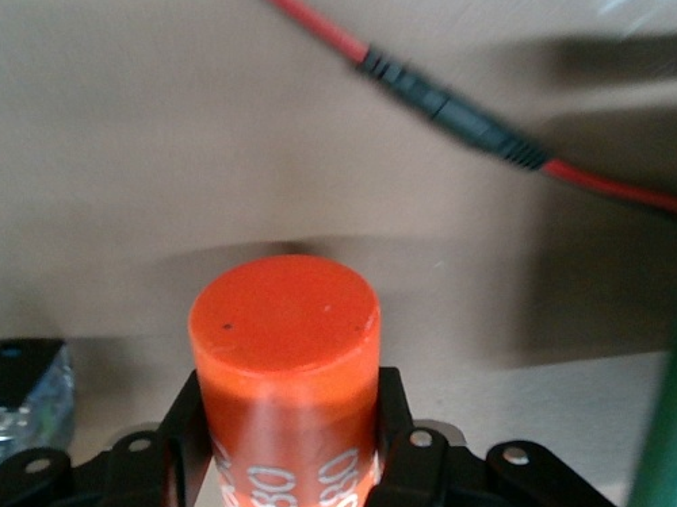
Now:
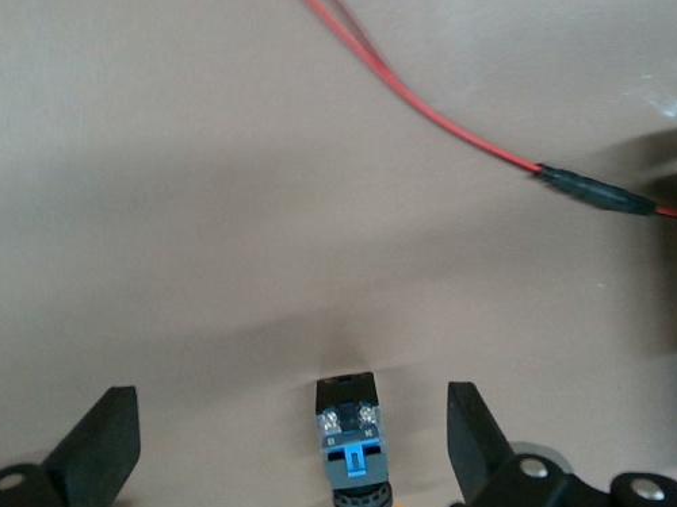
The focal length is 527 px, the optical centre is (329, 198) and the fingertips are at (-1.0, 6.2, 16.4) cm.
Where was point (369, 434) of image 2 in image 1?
out of view
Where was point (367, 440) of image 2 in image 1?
out of view
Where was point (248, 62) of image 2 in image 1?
out of view
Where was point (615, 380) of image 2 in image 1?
[435, 392]
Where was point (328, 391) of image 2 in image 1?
out of view
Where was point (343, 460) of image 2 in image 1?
out of view
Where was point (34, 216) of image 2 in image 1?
out of view
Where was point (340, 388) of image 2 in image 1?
out of view
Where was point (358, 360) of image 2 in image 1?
[43, 319]
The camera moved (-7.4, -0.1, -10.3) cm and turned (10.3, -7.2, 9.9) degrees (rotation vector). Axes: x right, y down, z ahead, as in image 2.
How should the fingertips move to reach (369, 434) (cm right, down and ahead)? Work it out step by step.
Match in image 1: out of view, so can't triangulate
Depth by eye ≈ 23.5 cm
Right of the camera = (x − centre x) × depth / focal length = (369 − 329) × 23.5 / 527 = 1.8 cm
Down from the camera = (y − centre y) × depth / focal length = (434 − 198) × 23.5 / 527 = 10.5 cm
From the fingertips = (right, down, depth) − fingertips = (1.8, 10.5, 23.5) − (-1.0, 6.2, 16.4) = (2.8, 4.3, 7.1) cm
Is that point where the fingertips would close? no
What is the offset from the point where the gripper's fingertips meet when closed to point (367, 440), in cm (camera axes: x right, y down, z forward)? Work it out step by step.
Match in image 1: out of view, so can't triangulate
Depth by eye ≈ 23.5 cm
Right of the camera = (x − centre x) × depth / focal length = (367 − 329) × 23.5 / 527 = 1.7 cm
Down from the camera = (y − centre y) × depth / focal length = (440 − 198) × 23.5 / 527 = 10.8 cm
From the fingertips = (right, down, depth) − fingertips = (1.7, 10.8, 23.5) − (-1.0, 6.2, 16.4) = (2.7, 4.6, 7.1) cm
Is that point where the fingertips would close? no
